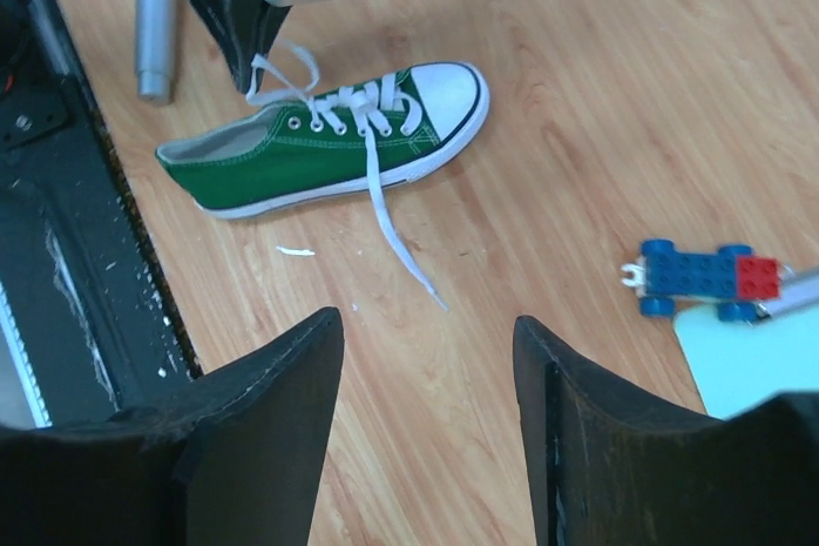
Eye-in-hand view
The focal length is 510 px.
**Which direction and how far sideways to align the fingertips with the shoe near 352,140?
1) right by 7 centimeters
2) left by 7 centimeters**
2)

**Quick one: fingertip distance to the white toe cap?
1) 44 centimeters
2) 31 centimeters
3) 22 centimeters
4) 62 centimeters**
2)

**How far in front of the tool tip does the shoe near 352,140 sit along the gripper's axis, ignoring sideways offset?
1) 9 centimeters
2) 15 centimeters
3) 24 centimeters
4) 6 centimeters**
3)

